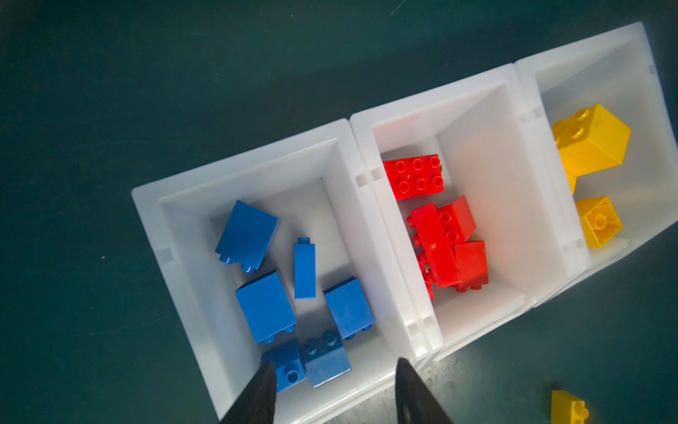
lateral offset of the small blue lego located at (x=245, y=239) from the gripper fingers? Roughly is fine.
left: 0.06 m

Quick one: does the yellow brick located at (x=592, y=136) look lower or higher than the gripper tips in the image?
higher

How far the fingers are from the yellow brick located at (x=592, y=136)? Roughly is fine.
roughly 0.25 m

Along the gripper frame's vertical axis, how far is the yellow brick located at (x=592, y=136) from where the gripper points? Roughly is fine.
up: 0.06 m

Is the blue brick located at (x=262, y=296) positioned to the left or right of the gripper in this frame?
left

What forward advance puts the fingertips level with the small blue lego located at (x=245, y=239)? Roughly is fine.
roughly 0.09 m

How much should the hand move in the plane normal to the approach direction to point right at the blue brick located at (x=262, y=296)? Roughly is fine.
left: 0.05 m and down: 0.03 m

